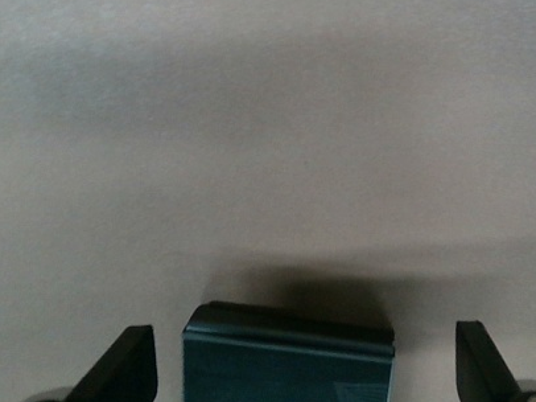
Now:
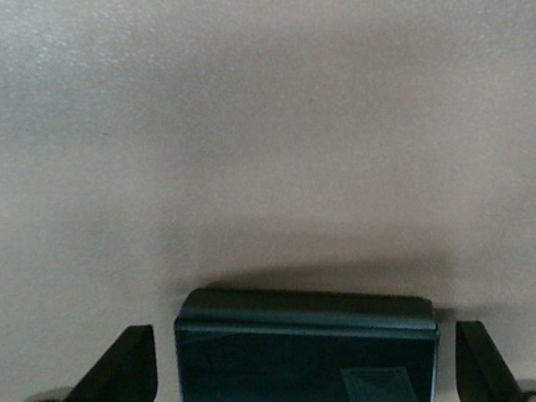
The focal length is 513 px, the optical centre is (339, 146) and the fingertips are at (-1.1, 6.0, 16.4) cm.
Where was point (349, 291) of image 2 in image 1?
[329, 317]
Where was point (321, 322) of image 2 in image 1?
[301, 342]
